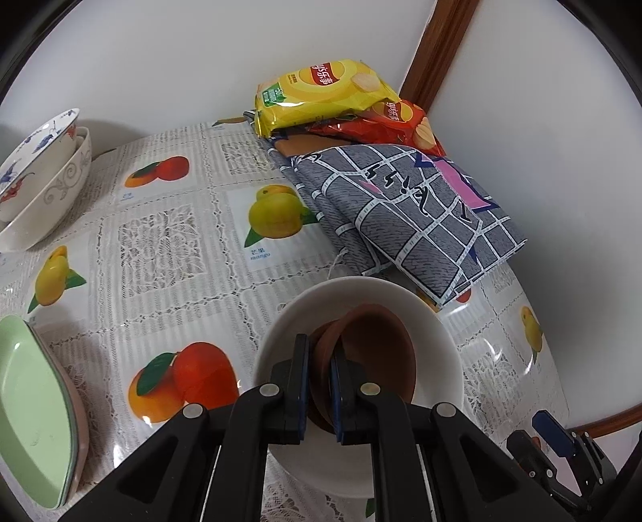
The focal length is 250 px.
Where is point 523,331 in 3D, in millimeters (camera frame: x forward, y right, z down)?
(220, 256, 64)

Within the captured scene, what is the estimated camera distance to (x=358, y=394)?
2.88 inches

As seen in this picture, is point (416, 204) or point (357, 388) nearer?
point (357, 388)

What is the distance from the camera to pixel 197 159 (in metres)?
0.249

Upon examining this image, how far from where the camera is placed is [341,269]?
0.213m

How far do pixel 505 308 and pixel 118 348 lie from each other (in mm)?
392

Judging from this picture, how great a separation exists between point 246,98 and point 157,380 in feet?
1.331

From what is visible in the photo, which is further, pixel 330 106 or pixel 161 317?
pixel 330 106

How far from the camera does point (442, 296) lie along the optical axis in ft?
0.501

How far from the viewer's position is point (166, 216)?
19.9 centimetres

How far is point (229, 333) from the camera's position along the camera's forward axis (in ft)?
0.543

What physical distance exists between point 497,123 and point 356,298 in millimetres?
460

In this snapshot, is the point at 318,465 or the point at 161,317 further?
the point at 161,317

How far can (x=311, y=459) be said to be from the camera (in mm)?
99

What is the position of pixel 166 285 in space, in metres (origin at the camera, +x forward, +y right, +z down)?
(0.170, -0.119, 0.005)

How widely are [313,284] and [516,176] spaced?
1.397 feet

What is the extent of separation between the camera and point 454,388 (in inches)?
4.86

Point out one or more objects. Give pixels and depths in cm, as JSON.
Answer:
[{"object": "fruit-print tablecloth", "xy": [169, 249], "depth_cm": 18.5}, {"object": "yellow chip bag", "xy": [321, 94], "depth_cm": 23.9}, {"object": "white bowl", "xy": [437, 341], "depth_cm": 13.9}]
